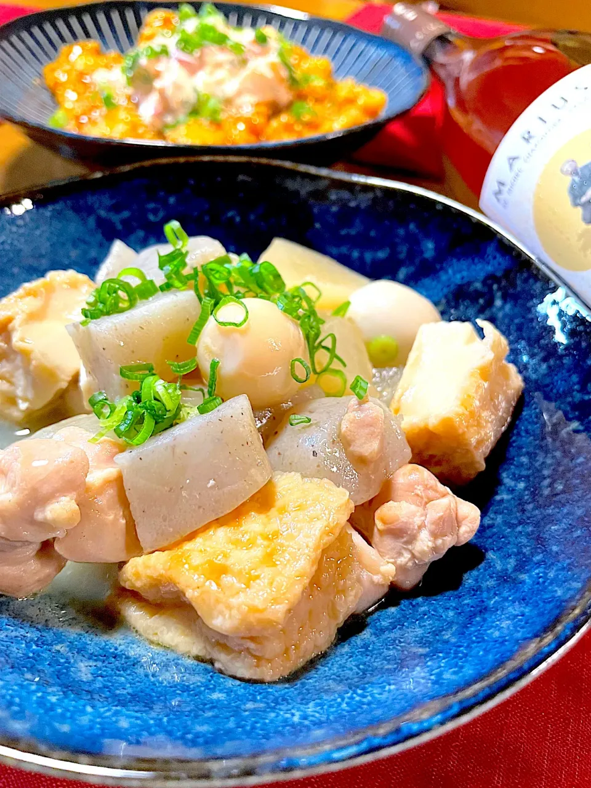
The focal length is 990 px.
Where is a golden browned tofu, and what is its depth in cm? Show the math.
Location: (255, 582)
Opposite edges: (141, 632), (349, 537)
Size in pixels = √((349 − 141)² + (632 − 537)²) = 229 px
Actual size ≈ 4.6 cm
Distance from the camera = focal length × actual size / size in pixels = 990 × 4.6 / 229 = 19.9 cm
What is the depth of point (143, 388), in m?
0.214
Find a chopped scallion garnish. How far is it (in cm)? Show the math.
Location: (201, 320)
Opposite edges: (191, 343), (210, 298)
Size in pixels = √((210 − 191)² + (343 − 298)²) = 49 px
Actual size ≈ 1.1 cm
Distance from the camera = focal length × actual size / size in pixels = 990 × 1.1 / 49 = 22.2 cm
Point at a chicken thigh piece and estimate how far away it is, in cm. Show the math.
Location: (99, 506)
Opposite edges: (92, 433), (106, 562)
Size in pixels = √((106 − 92)² + (562 − 433)²) = 130 px
Actual size ≈ 2.7 cm
Distance from the camera = focal length × actual size / size in pixels = 990 × 2.7 / 130 = 20.6 cm
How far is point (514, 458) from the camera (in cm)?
24.1
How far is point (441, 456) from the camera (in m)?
0.235
